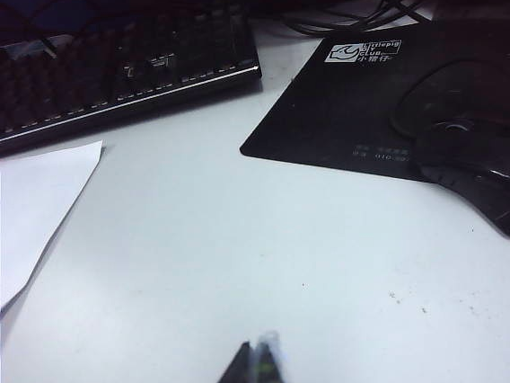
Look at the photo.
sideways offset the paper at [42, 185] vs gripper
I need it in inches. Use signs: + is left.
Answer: 8.2
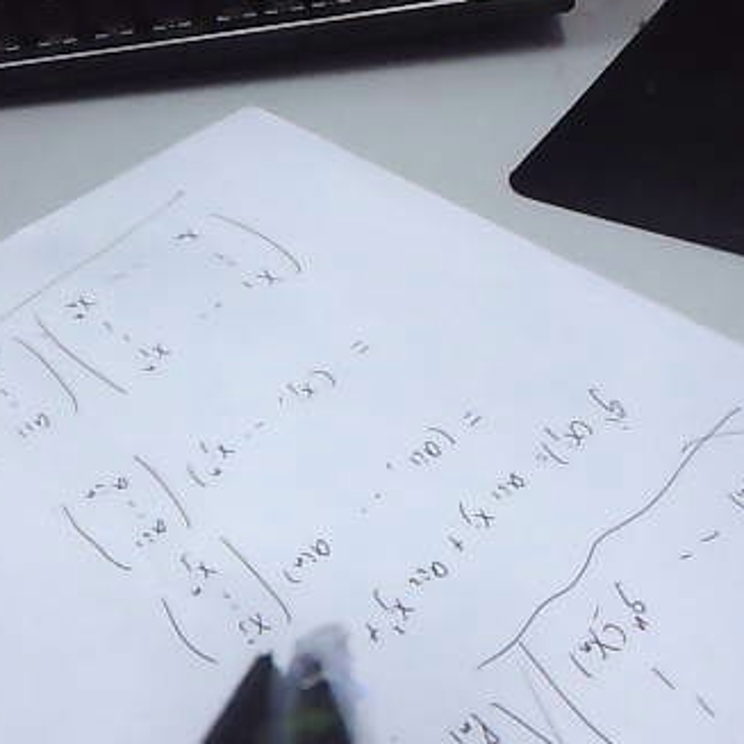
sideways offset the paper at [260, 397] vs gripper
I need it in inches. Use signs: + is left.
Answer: 1.1
